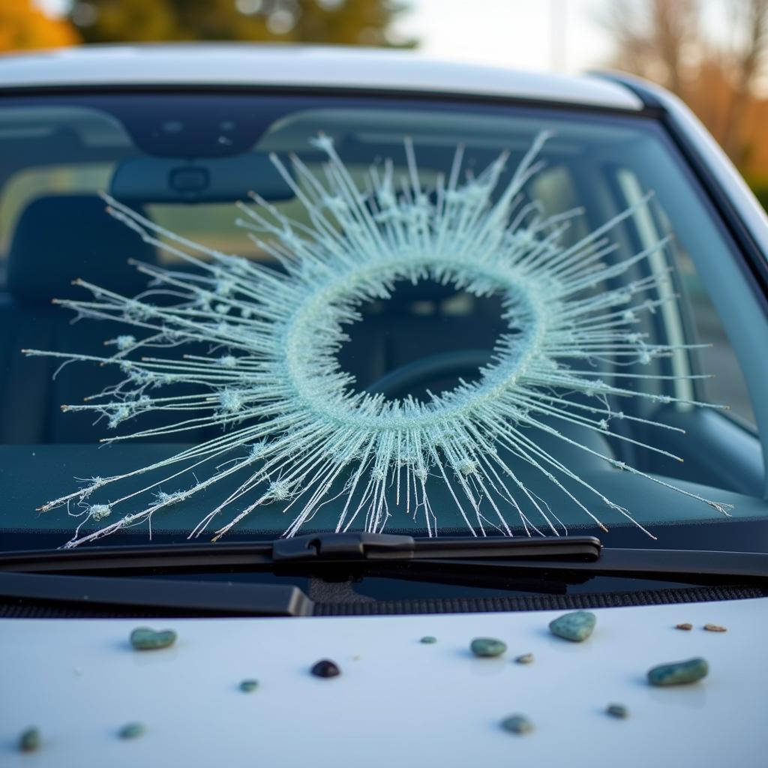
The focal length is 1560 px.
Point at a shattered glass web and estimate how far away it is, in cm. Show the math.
Location: (310, 386)
Endpoints: (68, 408), (660, 300)
Span in the image = √((660 − 68)² + (408 − 300)²) = 602 px
True span ≈ 86.4 cm
Distance = focal length × true span ÷ span in the image = 1560 × 86.4 ÷ 602 = 223.9 cm
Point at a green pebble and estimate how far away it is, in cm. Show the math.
Location: (679, 672)
Endpoints: (648, 677), (709, 667)
Span in the image = √((709 − 648)² + (677 − 667)²) = 62 px
True span ≈ 7.1 cm
Distance = focal length × true span ÷ span in the image = 1560 × 7.1 ÷ 62 = 178.6 cm
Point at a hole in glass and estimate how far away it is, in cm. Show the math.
Location: (421, 340)
Endpoints: (339, 364), (502, 318)
Span in the image = √((502 − 339)² + (364 − 318)²) = 169 px
True span ≈ 24.8 cm
Distance = focal length × true span ÷ span in the image = 1560 × 24.8 ÷ 169 = 228.9 cm
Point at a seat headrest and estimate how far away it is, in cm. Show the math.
Location: (72, 250)
Endpoints: (9, 250), (155, 250)
Span in the image = 155 − 9 = 146 px
True span ≈ 22.5 cm
Distance = focal length × true span ÷ span in the image = 1560 × 22.5 ÷ 146 = 240.4 cm
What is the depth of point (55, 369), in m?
2.253
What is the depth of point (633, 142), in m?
2.523
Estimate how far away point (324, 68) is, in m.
2.514
